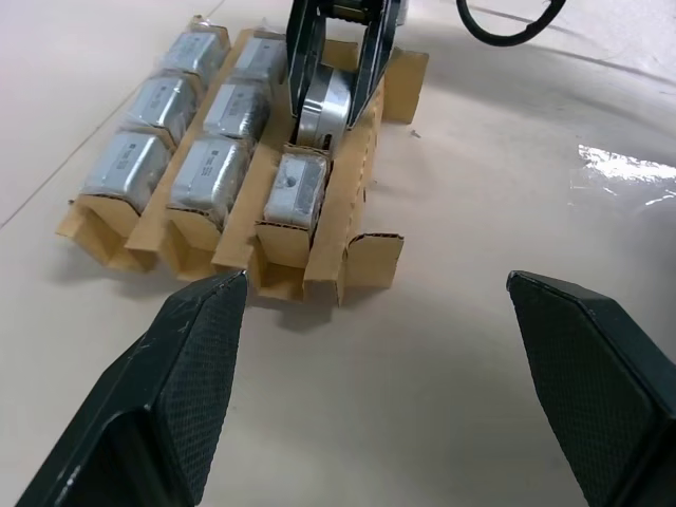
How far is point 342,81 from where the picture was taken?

~21 centimetres.

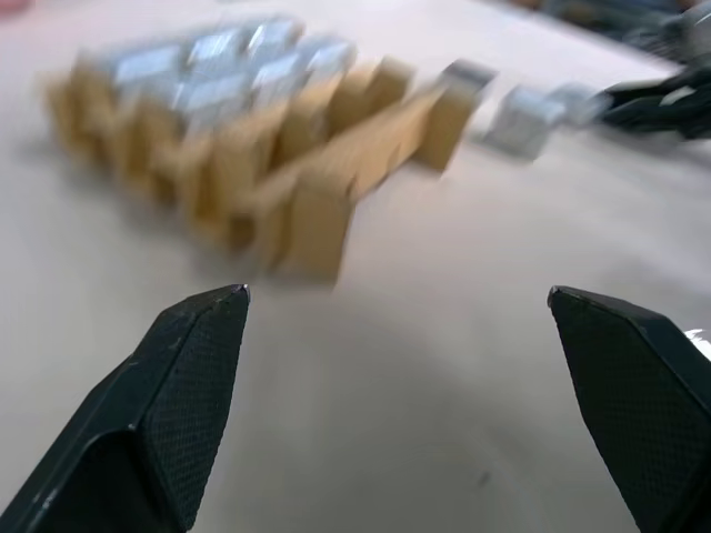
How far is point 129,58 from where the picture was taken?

~21 centimetres.

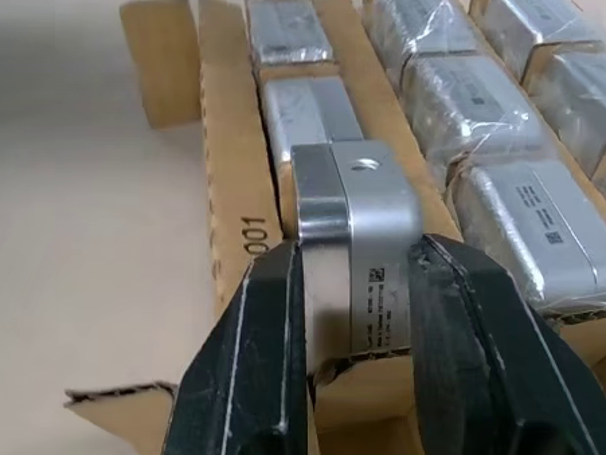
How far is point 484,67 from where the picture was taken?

~16 centimetres.

